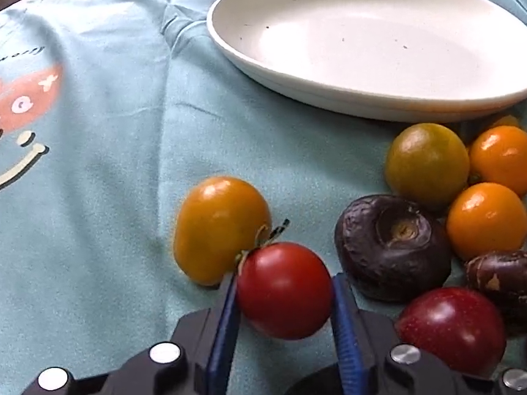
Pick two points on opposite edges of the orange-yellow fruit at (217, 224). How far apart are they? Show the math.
Actual span ≈ 4.2 cm
Endpoints: (176, 262), (257, 189)
Span in pixels = √((257 − 176)² + (262 − 189)²) = 109 px
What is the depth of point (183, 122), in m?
0.210
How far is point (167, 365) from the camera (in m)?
0.073
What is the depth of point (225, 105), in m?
0.220
